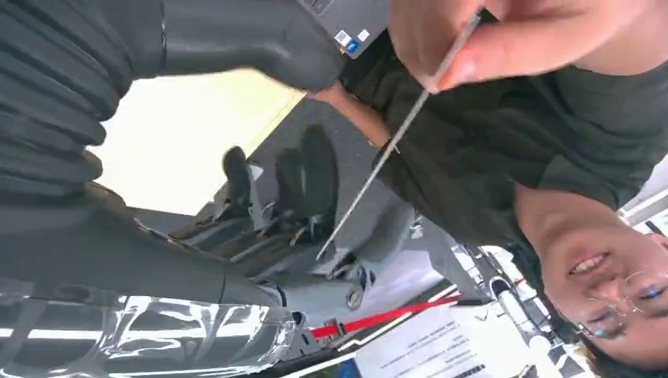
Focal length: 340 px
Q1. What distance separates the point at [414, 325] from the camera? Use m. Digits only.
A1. 6.533

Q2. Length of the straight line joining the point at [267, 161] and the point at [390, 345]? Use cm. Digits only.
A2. 587.8

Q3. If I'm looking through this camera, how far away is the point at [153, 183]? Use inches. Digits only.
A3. 23.2

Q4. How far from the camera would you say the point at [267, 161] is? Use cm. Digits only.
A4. 186.1

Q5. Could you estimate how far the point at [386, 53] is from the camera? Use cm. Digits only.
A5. 70.8

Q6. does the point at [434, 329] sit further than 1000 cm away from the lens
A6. Nope

